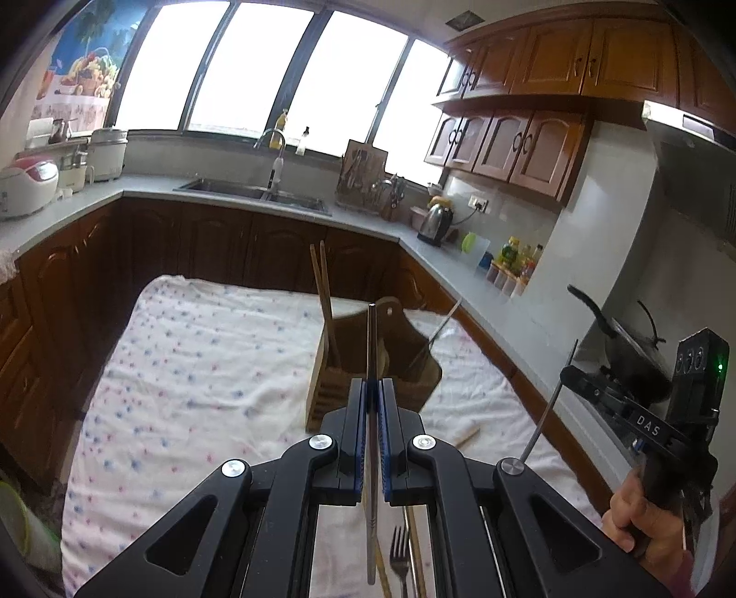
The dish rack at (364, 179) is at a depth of 1.58m.
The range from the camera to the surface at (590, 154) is 0.73m.
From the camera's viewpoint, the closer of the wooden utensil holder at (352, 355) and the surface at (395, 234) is the wooden utensil holder at (352, 355).
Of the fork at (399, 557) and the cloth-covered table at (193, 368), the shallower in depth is the fork.
